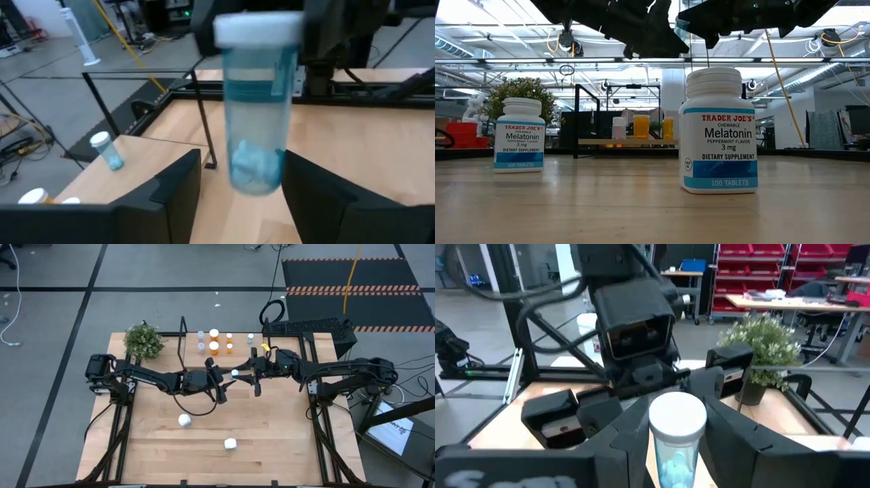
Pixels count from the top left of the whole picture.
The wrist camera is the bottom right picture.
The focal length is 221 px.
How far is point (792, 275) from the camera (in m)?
3.399
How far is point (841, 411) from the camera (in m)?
1.833
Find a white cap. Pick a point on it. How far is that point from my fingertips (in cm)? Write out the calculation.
Where the fingertips would meet: pixel (674, 404), depth ≈ 10.9 cm
White cap: pixel (678, 412), depth ≈ 9.9 cm
Ahead = object depth − fingertip depth = 9.9 − 10.9 = -1.0 cm
Right of the fingertips ≈ 0.0 cm
Down from the fingertips ≈ 0.2 cm
Distance = √(ahead² + right² + down²) = √((-1.0)² + 0.0² + 0.2²) = 1.0 cm
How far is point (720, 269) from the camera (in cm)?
356.1
